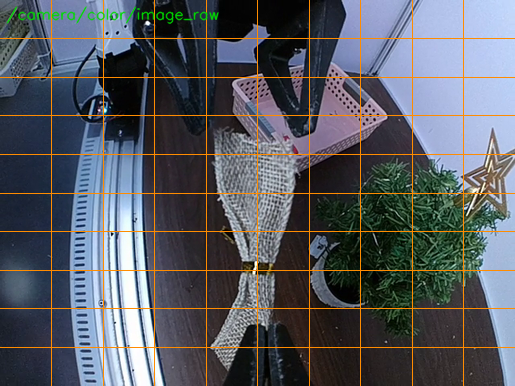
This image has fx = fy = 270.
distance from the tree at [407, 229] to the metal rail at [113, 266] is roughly 39.1 cm
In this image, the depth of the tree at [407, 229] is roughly 23.0 cm.
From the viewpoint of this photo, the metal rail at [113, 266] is 36.2 cm away.
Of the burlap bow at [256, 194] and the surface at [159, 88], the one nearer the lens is the burlap bow at [256, 194].
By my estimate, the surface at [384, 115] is 55.2 cm from the camera.
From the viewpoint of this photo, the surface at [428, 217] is 22.0 cm away.
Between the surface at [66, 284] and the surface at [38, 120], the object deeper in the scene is the surface at [38, 120].
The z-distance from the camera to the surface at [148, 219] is 41.3 cm.
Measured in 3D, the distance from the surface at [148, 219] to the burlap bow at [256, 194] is 36.0 cm.
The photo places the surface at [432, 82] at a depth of 63.0 cm.
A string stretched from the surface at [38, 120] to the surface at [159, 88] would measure 29.6 cm.
